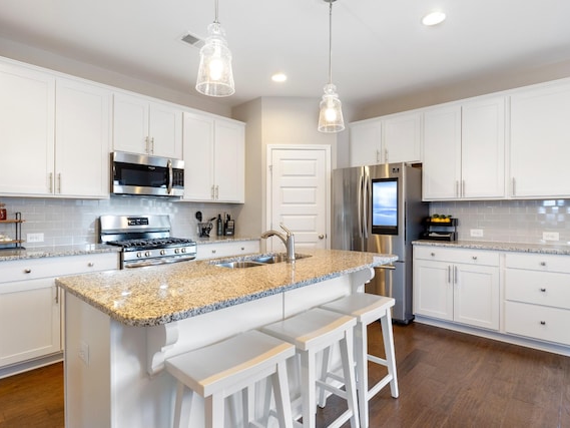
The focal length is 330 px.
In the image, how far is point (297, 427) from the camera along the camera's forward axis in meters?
1.67

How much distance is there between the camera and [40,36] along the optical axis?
2.84m

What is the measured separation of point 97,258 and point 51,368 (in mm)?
902

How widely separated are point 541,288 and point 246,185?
10.9ft

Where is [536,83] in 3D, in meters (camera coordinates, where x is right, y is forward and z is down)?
(2.58, 3.42, -1.33)

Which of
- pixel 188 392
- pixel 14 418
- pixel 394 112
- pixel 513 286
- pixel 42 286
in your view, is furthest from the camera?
pixel 394 112

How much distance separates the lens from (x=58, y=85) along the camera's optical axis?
112 inches

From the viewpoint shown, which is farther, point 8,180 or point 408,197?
point 408,197

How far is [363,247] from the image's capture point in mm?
3874

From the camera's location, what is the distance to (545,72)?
3.41 metres

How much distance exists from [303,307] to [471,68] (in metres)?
3.11

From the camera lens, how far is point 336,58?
3.25m

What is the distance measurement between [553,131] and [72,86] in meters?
4.39

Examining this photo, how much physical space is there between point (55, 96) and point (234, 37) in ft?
5.29

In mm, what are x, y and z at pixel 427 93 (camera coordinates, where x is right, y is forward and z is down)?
(1777, 4163, -1500)

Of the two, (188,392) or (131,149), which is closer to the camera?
(188,392)

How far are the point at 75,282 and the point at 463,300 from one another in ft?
11.0

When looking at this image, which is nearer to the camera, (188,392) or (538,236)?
(188,392)

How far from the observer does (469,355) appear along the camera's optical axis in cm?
285

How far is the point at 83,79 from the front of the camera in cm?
299

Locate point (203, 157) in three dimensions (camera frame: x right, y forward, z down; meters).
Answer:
(-0.97, 4.00, -0.67)

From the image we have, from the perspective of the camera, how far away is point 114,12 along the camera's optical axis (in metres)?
2.50

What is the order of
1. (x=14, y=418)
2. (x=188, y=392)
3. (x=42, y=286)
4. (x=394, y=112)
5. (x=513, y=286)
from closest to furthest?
(x=188, y=392) < (x=14, y=418) < (x=42, y=286) < (x=513, y=286) < (x=394, y=112)
